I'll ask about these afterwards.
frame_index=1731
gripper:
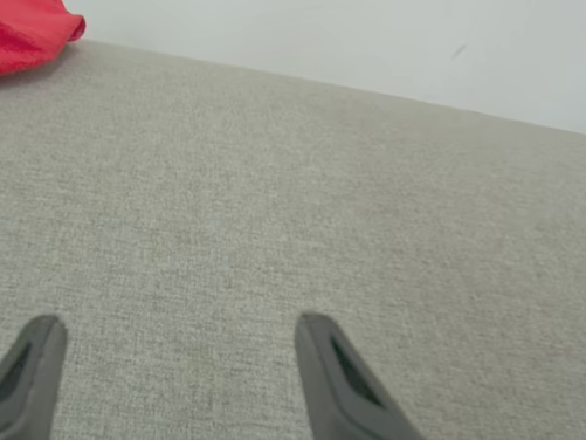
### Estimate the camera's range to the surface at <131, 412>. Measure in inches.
6.4 in.

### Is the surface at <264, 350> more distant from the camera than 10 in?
No.

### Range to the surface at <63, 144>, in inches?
10.3 in.

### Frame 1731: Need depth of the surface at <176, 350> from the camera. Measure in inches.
7.3 in.

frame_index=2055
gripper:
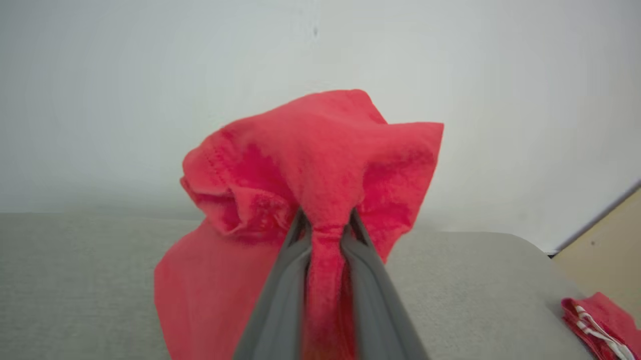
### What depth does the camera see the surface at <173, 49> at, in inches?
13.5 in.

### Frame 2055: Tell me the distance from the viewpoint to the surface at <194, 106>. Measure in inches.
15.5 in.

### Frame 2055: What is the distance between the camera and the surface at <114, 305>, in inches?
8.3 in.

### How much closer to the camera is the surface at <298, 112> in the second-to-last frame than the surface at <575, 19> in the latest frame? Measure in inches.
2.2 in.

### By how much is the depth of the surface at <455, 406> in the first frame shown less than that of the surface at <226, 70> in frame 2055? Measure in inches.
6.6 in.

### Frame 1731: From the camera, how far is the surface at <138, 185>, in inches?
9.8 in.

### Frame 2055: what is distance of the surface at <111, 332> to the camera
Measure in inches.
7.6 in.

